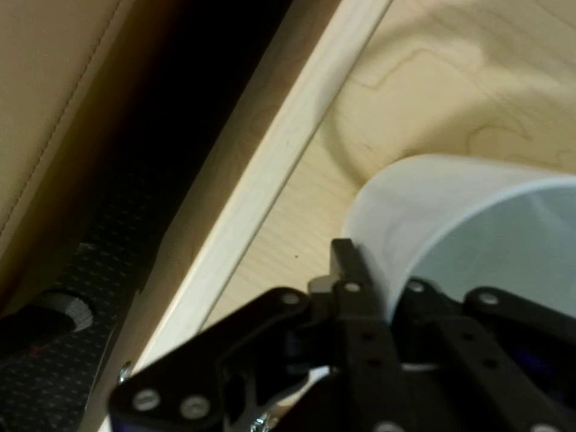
Q: distance between the spot at (x=193, y=327) and the spot at (x=305, y=265)? I need it in cm. Tell me briefly. The real-world distance between the spot at (x=193, y=327) and the spot at (x=305, y=265) is approximately 6.1 cm.
Estimate how far from the lens the spot at (x=245, y=394) is. I need it in cm. Tell me briefly. Relative to the camera, the spot at (x=245, y=394) sits at a depth of 10.2 cm.
i need the depth for the spot at (x=8, y=189)
I need it in cm. Tell me briefly. The z-distance from the camera to the spot at (x=8, y=189) is 22.0 cm.
Range to the spot at (x=193, y=327)? I need it in cm. Tell me briefly. The depth of the spot at (x=193, y=327) is 21.0 cm.
what's the real distance the spot at (x=338, y=188) to the spot at (x=521, y=270)
I need it in cm. Tell me briefly. The real-world distance between the spot at (x=338, y=188) and the spot at (x=521, y=270) is approximately 8.8 cm.
